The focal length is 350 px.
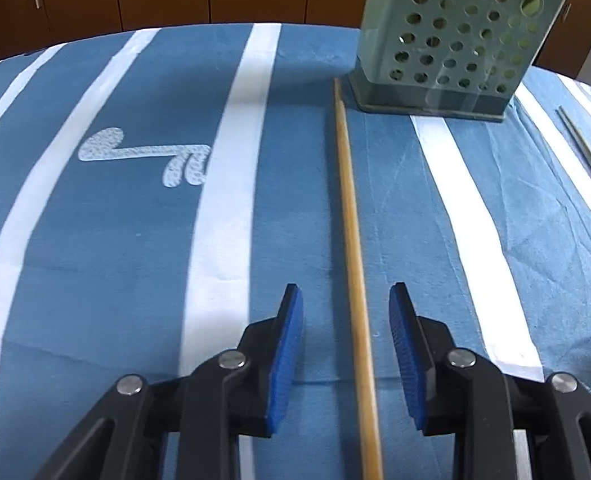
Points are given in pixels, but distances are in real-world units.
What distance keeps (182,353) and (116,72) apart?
24.3cm

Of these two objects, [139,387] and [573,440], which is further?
[139,387]

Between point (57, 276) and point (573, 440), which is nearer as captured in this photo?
point (573, 440)

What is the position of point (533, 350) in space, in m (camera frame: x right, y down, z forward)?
(0.109, 0.055, 0.128)

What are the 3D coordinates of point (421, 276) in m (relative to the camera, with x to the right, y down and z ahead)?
(0.057, 0.017, 0.151)

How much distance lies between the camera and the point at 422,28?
168 millimetres

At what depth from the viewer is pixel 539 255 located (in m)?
0.16

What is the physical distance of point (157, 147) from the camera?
0.19 m

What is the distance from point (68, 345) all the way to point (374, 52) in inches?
9.11

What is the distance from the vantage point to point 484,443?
49mm

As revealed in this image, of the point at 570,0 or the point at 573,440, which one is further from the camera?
the point at 570,0

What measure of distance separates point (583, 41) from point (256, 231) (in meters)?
1.97

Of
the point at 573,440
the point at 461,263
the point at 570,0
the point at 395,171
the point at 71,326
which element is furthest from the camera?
the point at 570,0

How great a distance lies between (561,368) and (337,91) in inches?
8.74

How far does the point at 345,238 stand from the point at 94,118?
0.20 metres

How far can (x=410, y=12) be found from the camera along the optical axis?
0.16m

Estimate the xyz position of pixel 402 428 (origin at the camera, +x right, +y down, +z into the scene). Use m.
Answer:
(0.038, 0.073, 0.114)

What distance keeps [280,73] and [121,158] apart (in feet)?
0.44

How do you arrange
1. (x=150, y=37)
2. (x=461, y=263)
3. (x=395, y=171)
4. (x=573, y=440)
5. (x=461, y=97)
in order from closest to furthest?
(x=573, y=440), (x=461, y=263), (x=395, y=171), (x=461, y=97), (x=150, y=37)

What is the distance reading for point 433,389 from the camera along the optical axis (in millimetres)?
71

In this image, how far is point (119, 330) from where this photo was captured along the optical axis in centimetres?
13.2

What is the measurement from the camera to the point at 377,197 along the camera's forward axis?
0.583 feet

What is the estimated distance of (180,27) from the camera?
11.45 inches
